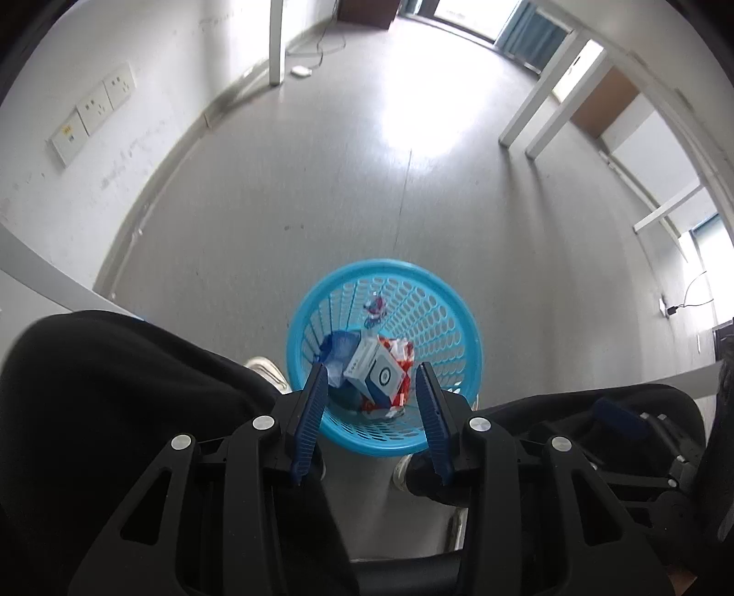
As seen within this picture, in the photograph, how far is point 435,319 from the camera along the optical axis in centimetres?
44.0

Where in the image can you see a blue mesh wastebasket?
(452,316)

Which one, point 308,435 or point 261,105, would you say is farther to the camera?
point 261,105

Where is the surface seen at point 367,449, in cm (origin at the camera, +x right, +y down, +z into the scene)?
(-0.4, 17.2, 30.0)

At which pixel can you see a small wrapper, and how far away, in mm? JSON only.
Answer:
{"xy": [375, 308], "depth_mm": 447}

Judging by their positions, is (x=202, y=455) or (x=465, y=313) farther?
(x=465, y=313)

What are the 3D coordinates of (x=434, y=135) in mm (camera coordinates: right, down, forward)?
(232, -608, 877)

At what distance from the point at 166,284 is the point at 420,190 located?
2.366 ft

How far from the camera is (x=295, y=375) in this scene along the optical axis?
0.31m

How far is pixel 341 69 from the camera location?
948mm

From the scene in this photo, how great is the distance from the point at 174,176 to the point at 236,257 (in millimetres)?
378

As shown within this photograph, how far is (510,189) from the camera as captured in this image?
870 mm

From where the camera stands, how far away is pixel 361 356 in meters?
0.42

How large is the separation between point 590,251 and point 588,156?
3.337 ft

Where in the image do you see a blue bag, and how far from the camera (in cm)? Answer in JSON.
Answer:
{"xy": [337, 351], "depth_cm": 45.2}

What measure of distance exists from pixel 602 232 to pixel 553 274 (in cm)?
57.6

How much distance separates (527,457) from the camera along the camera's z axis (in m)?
0.06

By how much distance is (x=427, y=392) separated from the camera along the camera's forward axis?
100 millimetres

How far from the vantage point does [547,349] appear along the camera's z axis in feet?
2.25

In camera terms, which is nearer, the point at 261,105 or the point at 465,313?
the point at 465,313
